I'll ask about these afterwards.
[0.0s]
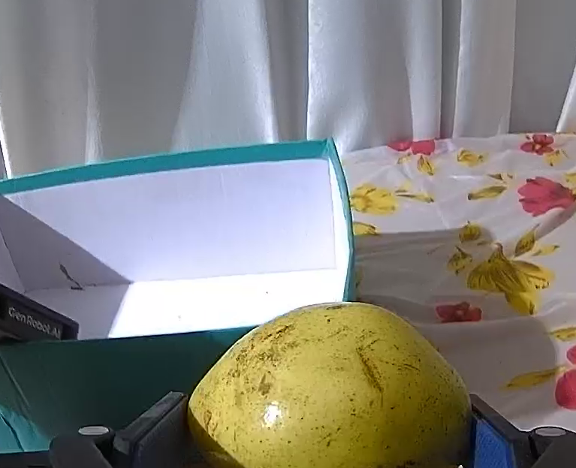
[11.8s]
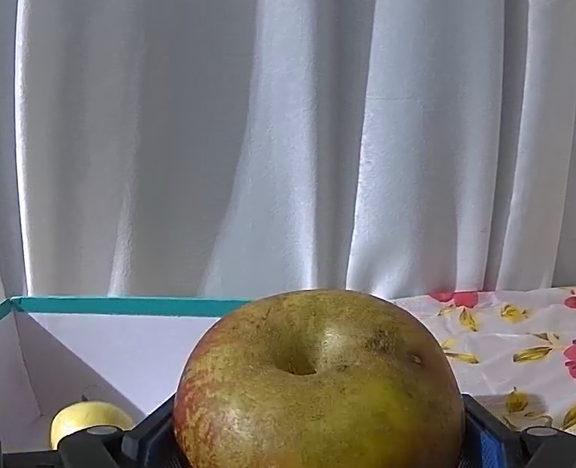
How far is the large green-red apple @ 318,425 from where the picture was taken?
3.7 in
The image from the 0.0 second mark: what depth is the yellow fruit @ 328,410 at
4.0 in
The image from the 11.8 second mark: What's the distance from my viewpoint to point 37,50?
18.0 in
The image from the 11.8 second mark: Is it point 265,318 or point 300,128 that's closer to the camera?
point 265,318
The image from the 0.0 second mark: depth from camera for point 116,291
17.6 in
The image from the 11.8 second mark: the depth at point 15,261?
21.6 in
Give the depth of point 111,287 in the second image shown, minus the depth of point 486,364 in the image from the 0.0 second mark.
9.4 in
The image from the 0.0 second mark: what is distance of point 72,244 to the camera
17.3 in
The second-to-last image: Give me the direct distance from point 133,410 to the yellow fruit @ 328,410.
6.5 in
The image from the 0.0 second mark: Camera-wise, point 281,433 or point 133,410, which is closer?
point 281,433
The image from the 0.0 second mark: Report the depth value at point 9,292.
8.6 in
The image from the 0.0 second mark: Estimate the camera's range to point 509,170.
22.1 in
